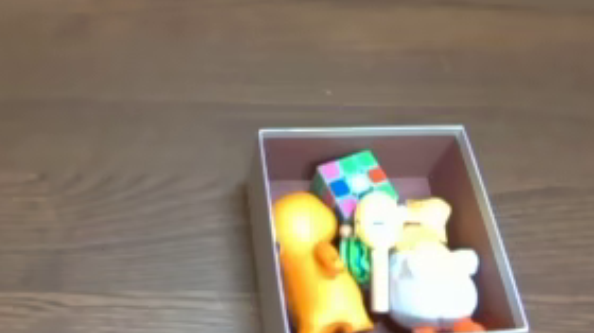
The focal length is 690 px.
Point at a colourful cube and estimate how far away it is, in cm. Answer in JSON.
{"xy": [351, 177], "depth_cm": 62.5}
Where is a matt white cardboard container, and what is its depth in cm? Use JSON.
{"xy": [425, 158], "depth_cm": 65.5}
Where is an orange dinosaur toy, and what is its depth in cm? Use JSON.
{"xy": [323, 289], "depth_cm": 56.1}
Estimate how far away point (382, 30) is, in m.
0.805
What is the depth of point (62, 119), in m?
0.697
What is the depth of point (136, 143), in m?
0.692
